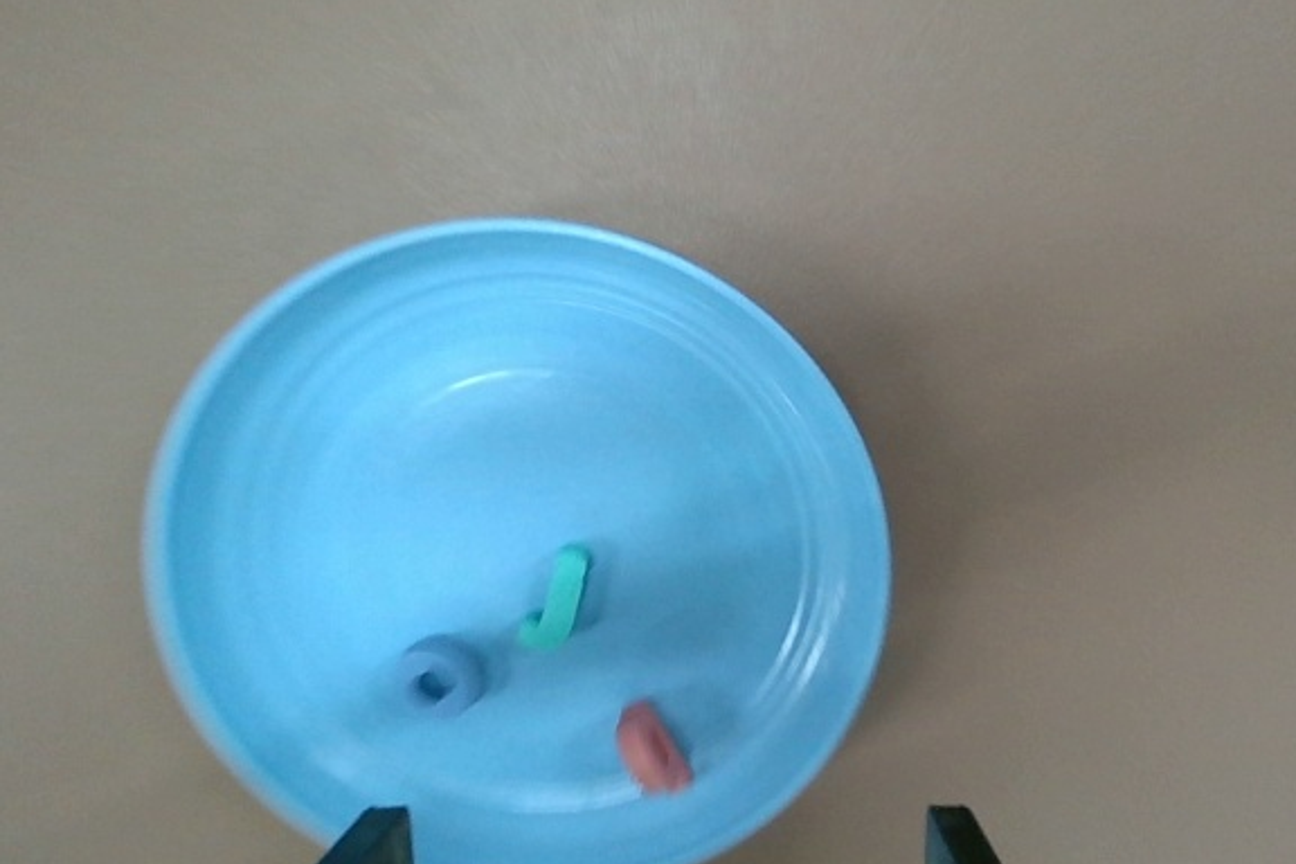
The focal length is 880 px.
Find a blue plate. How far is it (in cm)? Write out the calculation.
Location: (473, 397)
Edge pixels: (147, 560), (887, 560)
Size in pixels = 887 - 147 = 740 px
True size ~ 19.8 cm
Distance = focal length * true size / size in pixels = 880 * 19.8 / 740 = 23.5 cm
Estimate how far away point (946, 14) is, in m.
0.23
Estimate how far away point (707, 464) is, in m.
0.25
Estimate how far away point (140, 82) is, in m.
0.22
